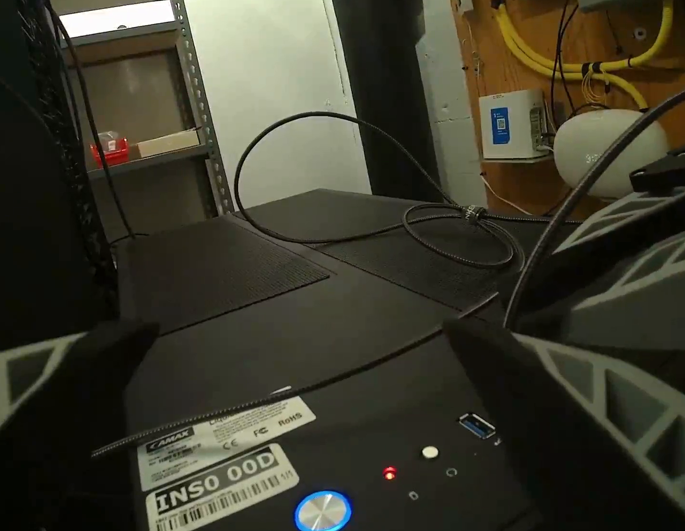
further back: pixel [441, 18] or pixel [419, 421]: pixel [441, 18]
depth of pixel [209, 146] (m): 1.36
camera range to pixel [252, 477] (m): 0.16
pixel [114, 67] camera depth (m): 1.45
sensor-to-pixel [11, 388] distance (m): 0.07
